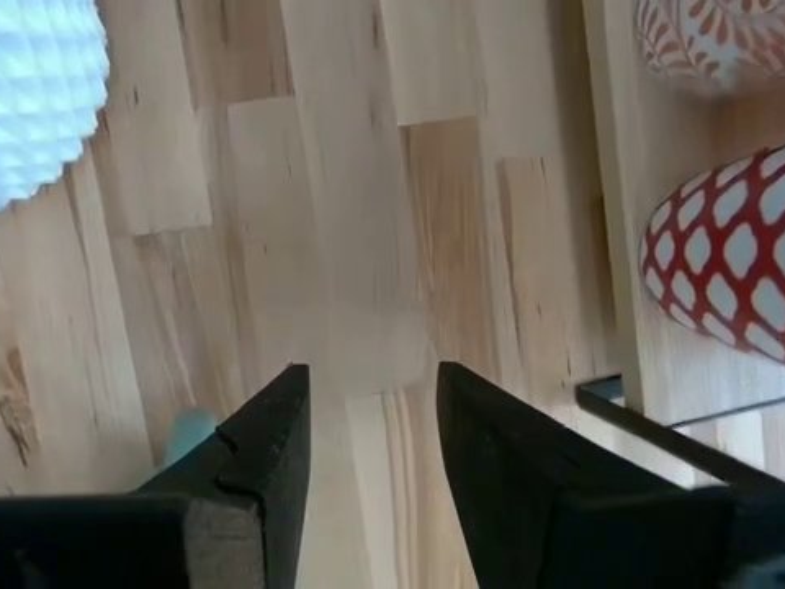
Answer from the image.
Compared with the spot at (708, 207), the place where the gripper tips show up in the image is lower.
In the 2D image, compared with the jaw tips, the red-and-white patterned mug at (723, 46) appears higher.
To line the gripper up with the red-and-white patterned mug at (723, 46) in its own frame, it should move 118mm to the right and 72mm up.
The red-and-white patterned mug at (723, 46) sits 166mm from the gripper's fingertips.
